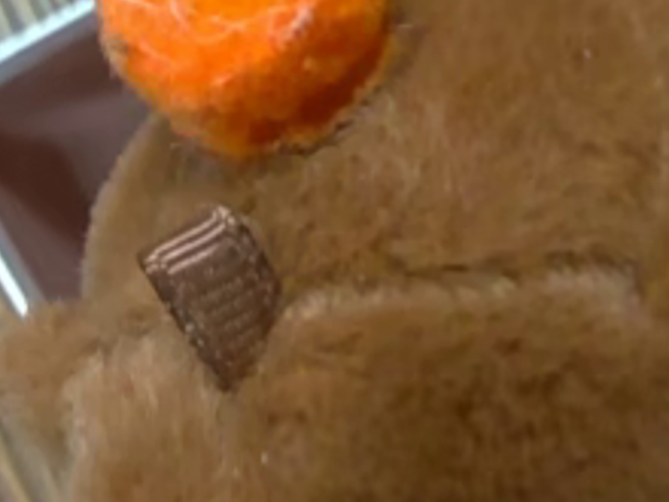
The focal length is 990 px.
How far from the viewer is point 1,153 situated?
0.23m

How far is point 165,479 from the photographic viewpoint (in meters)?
0.06

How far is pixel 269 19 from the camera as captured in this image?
0.192 feet

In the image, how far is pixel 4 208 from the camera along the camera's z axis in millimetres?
212
